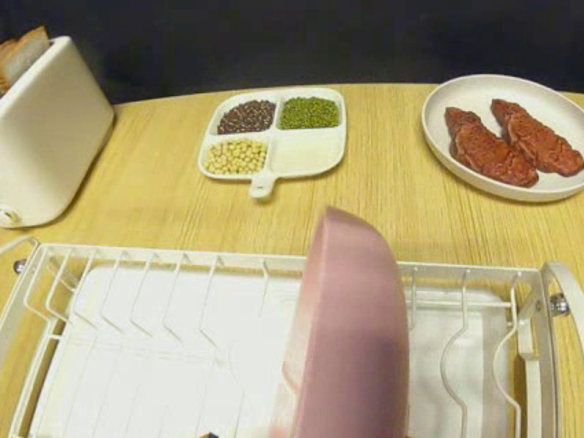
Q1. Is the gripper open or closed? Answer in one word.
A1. Unclear

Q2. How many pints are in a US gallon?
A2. There are 8 US pints in a US gallon.

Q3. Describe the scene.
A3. A light wooden table holds a toaster with bread, a divided dish with beans in three of its sections, and a plate with two pieces of reddish-brown meat. In front is a white wire rack, with a blurry pink object close to the camera. The background is dark.

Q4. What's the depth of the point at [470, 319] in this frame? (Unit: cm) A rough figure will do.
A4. 29 cm.

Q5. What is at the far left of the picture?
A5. It is a white toaster with bread sticking out of the top.

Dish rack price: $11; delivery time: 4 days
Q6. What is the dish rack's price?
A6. $11

